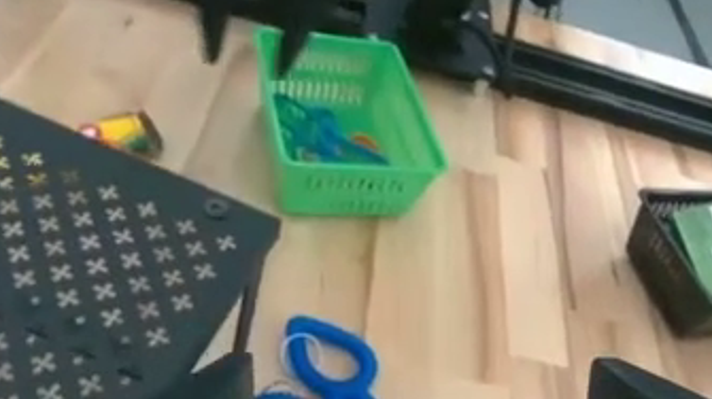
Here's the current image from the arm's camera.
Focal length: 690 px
Query: Measure the spot at [98, 266] to the spot at [66, 24], straight line. (Unit: cm) Round it.
Result: Approx. 39 centimetres.
Query: what depth is the spot at [366, 134] at
(Unit: cm) Round it.
Result: Approx. 55 centimetres.
Query: If you stretched a string from the spot at [570, 228] straight to the spot at [483, 96], how long would it be (cm)? Round it.
Result: Approx. 17 centimetres.
